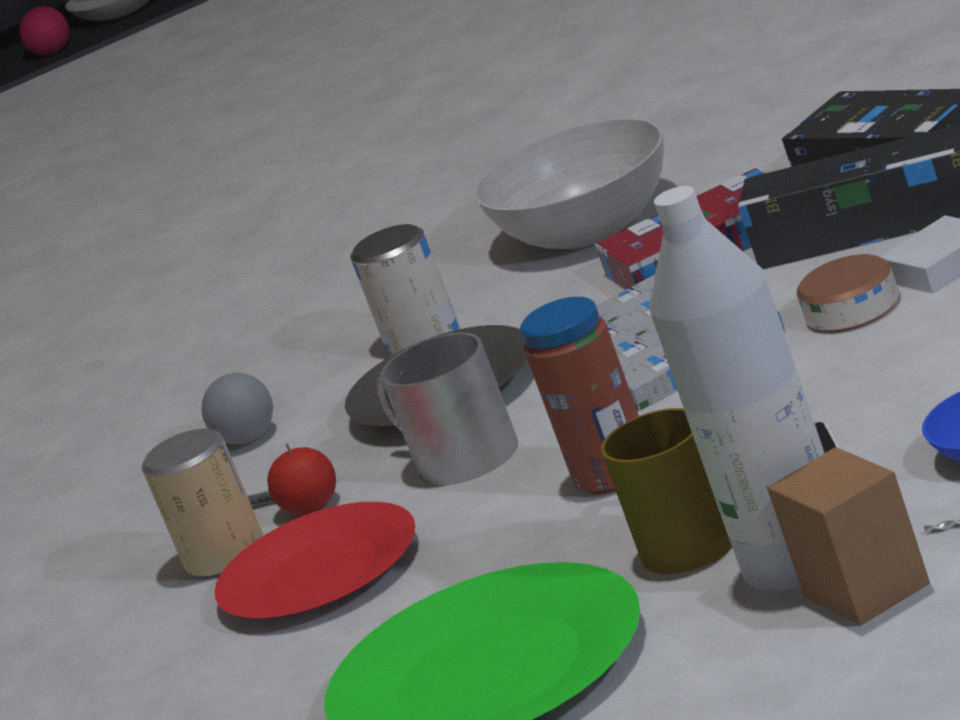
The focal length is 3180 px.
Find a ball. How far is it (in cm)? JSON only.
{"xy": [237, 407], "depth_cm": 292.6}
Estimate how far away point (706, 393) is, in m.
2.315
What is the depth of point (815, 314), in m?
2.748
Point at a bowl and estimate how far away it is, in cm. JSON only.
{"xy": [572, 175], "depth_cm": 321.6}
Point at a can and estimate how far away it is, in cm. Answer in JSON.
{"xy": [847, 293], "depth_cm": 272.9}
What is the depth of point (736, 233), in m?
2.968
